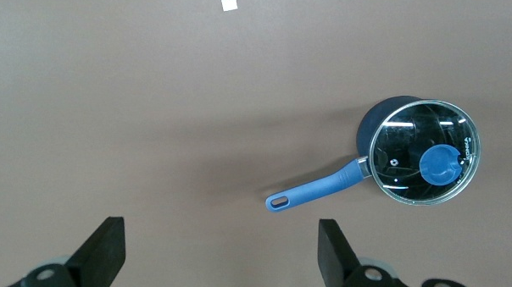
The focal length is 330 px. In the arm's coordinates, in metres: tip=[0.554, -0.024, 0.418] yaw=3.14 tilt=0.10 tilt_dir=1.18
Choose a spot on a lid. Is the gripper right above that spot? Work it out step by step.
Lid: pixel (424, 152)
Where the gripper would land: (246, 92)
Gap right in the image ~ 0.265 m
Gap up in the image ~ -0.079 m
Image right, in the arm's axes = (cos(yaw), sin(yaw)) = (cos(3.14), sin(3.14)) = (-1.000, 0.002)
Image up, in the arm's axes = (-sin(yaw), cos(yaw)) = (-0.002, -1.000)
Move = gap right * image right + gap up * image up = 0.265 * (-1.000, 0.002) + (-0.079) * (-0.002, -1.000) = (-0.265, 0.080) m
Target = tip + move = (0.554, -0.024) + (-0.265, 0.080) = (0.289, 0.056) m
Length of the move = sqrt((-0.265)**2 + 0.080**2) = 0.277 m
Lined up (within 0.02 m)? 0.277 >= 0.02, so no
